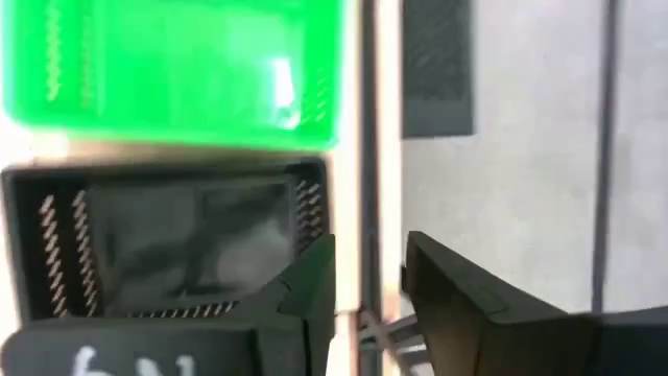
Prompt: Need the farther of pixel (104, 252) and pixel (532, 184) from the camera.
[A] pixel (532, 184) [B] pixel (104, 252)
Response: A

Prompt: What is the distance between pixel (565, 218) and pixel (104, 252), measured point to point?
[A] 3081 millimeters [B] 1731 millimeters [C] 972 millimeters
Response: B

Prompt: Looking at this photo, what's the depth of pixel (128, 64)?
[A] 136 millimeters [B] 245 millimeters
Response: B

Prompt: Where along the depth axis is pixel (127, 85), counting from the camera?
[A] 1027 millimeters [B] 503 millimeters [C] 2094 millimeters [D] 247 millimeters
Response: D

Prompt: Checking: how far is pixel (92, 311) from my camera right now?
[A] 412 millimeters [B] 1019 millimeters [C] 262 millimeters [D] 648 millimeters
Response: C

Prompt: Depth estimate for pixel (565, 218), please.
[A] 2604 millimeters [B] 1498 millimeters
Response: B

